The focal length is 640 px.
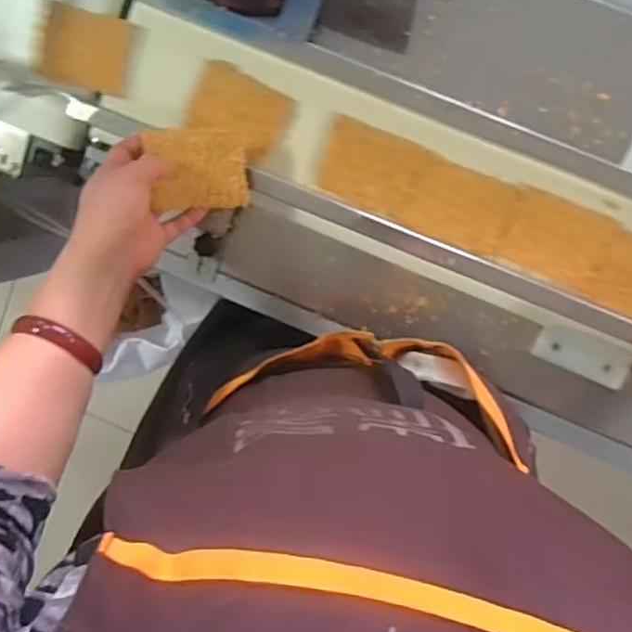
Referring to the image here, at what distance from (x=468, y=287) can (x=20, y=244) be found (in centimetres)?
57.9

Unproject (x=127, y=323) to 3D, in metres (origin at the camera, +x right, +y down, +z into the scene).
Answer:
(-0.380, 0.013, 1.261)

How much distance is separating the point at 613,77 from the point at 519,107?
0.08 metres

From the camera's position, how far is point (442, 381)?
0.52 m

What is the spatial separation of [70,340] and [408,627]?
319mm

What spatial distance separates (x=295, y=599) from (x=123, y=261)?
0.33 metres

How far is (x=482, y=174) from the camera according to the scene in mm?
581

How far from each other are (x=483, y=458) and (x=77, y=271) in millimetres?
305

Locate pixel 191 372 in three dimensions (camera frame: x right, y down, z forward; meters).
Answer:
(-0.119, 0.052, 0.596)

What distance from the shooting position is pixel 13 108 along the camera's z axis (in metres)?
0.61

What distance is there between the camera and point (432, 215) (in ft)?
1.94

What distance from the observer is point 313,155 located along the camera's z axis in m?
0.60

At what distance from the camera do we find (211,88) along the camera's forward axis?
23.10 inches

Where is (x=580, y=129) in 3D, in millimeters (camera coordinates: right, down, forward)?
(229, -164, 574)

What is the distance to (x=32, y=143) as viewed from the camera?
62.9 cm

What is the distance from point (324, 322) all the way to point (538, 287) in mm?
200

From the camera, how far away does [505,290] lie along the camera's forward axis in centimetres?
59.4

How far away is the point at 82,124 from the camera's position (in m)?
0.62
